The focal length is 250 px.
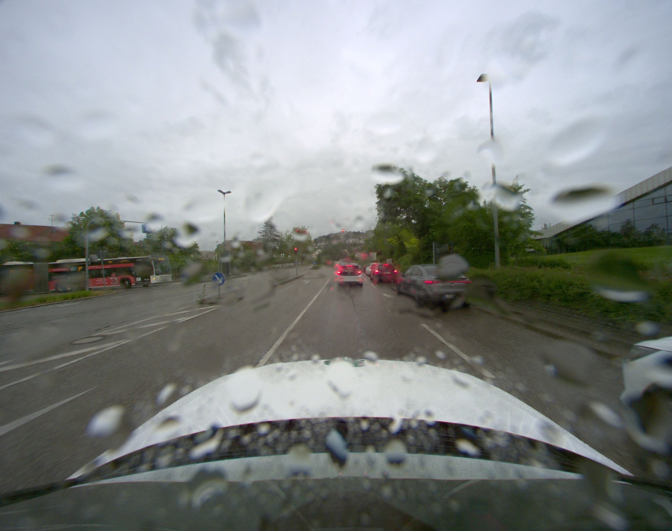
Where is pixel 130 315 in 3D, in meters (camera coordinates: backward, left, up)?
(-8.18, 6.85, -1.65)

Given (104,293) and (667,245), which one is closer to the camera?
(104,293)

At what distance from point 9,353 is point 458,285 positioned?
10.6 metres

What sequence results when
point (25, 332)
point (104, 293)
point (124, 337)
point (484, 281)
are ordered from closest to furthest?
point (124, 337)
point (25, 332)
point (484, 281)
point (104, 293)

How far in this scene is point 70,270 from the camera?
23350 mm

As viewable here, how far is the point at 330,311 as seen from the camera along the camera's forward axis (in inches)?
325

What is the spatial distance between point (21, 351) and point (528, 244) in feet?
114

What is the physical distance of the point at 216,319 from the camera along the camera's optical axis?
727 cm

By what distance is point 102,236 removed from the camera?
36.8 meters

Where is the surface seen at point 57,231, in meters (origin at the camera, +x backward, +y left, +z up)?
(-50.74, 57.19, 6.42)

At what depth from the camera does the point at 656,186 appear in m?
41.2

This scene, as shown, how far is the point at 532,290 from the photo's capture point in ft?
26.2

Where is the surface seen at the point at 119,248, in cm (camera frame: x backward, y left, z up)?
(-3866, 3408, 232)

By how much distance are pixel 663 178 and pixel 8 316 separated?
72.4m

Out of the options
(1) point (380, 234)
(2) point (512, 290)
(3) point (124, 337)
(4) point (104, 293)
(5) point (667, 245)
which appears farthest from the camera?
(1) point (380, 234)

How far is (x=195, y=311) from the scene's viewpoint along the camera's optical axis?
28.0ft

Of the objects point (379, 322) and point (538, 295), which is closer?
point (379, 322)

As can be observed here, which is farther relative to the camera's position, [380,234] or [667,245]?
[380,234]

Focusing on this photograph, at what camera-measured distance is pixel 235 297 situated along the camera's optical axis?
11.0 metres

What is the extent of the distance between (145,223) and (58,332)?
2421 centimetres

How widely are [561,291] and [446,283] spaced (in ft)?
9.50

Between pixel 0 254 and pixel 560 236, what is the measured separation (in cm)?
8633

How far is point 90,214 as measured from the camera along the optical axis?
127 feet
